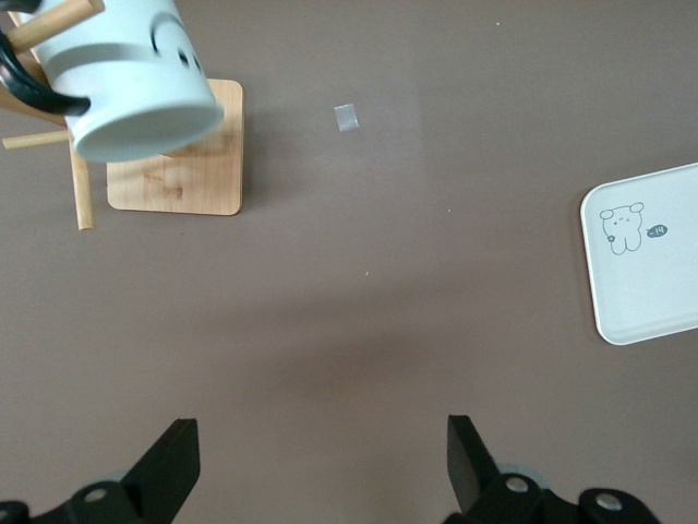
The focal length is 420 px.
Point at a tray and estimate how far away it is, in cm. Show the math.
Location: (640, 218)
Opposite edges: (637, 177), (659, 335)
Size in pixels = √((659 - 637)² + (335 - 177)²) = 160 px
Physical size ≈ 21.5 cm
Depth = focal length × physical size / size in pixels = 420 × 21.5 / 160 = 56.4 cm
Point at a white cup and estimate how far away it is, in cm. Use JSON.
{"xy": [129, 59], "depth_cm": 22.1}
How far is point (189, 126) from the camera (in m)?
0.266
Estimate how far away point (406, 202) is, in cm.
53.2
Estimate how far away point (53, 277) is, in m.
0.526
